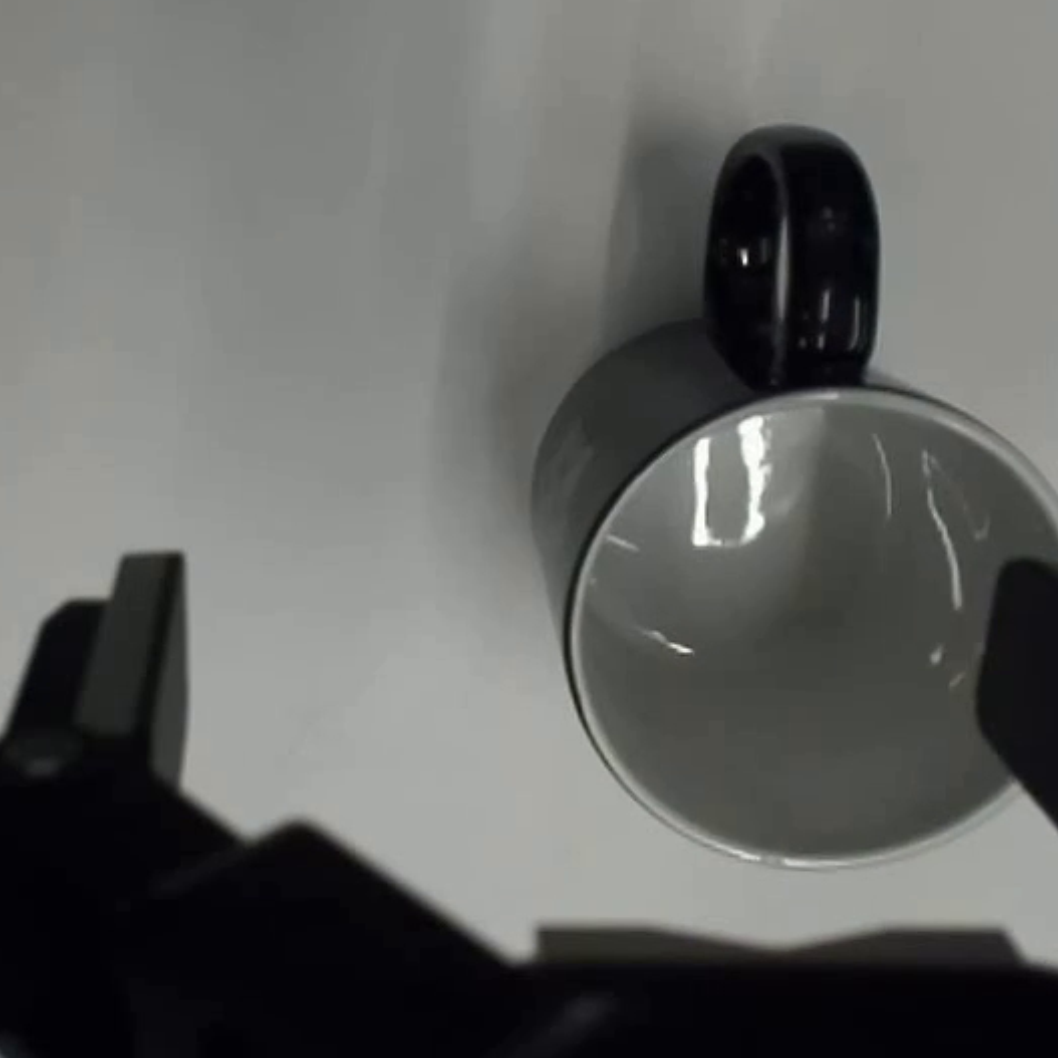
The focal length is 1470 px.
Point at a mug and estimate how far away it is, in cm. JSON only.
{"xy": [783, 516], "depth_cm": 33.5}
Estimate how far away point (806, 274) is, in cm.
26.3
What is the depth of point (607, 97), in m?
0.328
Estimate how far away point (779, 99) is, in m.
0.325
